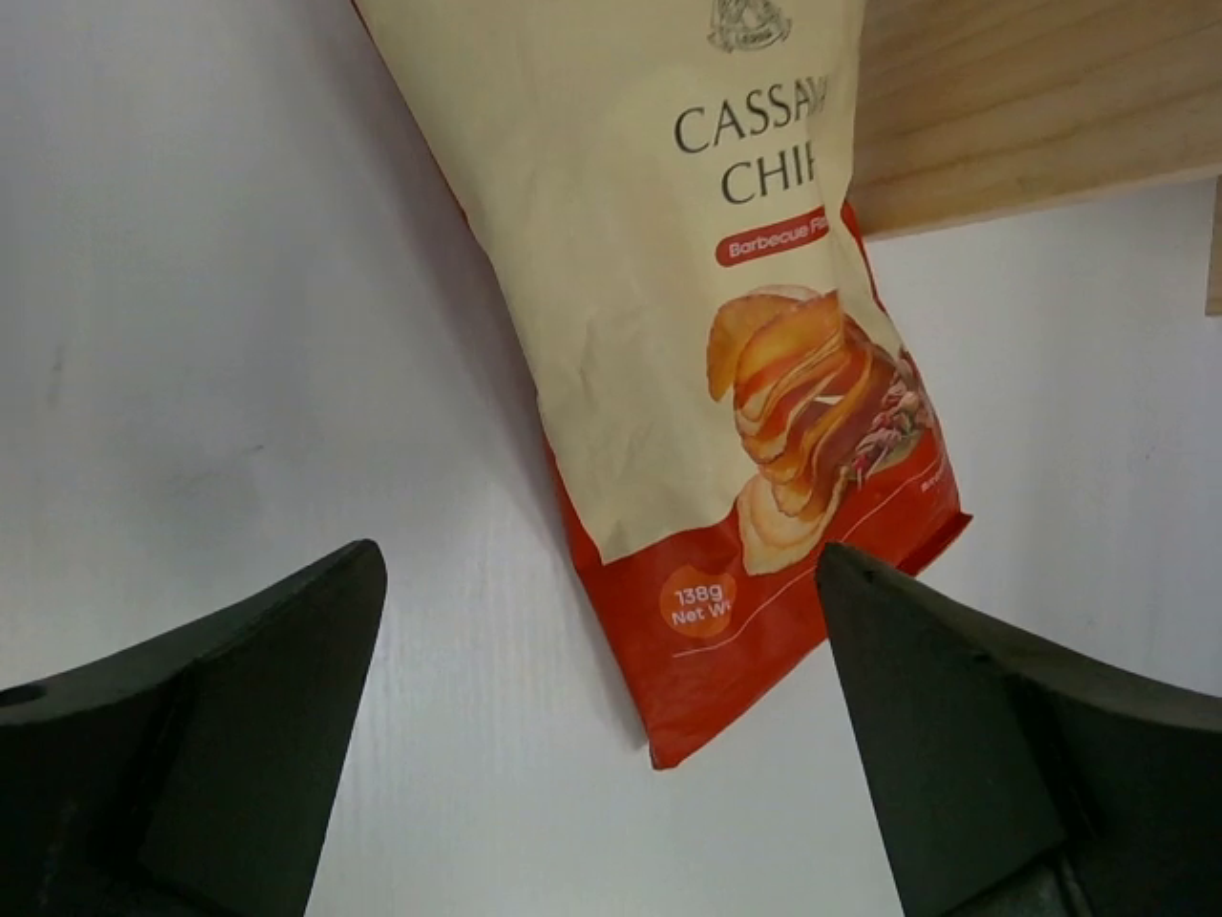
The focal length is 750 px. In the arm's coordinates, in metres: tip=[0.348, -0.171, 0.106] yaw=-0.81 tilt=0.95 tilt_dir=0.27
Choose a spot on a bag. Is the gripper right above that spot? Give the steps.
Bag: pixel (642, 153)
Where the gripper would land: (434, 509)
Error right in the image ≈ 0.036 m
Error up in the image ≈ 0.098 m
Image right, in the arm's axes = (cos(yaw), sin(yaw)) = (cos(-0.81), sin(-0.81)) = (0.689, -0.724)
Image up, in the arm's axes = (-sin(yaw), cos(yaw)) = (0.724, 0.689)
Move = error right × image right + error up × image up = 0.036 × (0.689, -0.724) + 0.098 × (0.724, 0.689) = (0.096, 0.041) m
Goal = tip + move = (0.348, -0.171) + (0.096, 0.041) = (0.444, -0.130) m
Length of the move = √(0.096² + 0.041²) = 0.104 m
Lined up (within 0.02 m)? 0.104 ≥ 0.02, so no
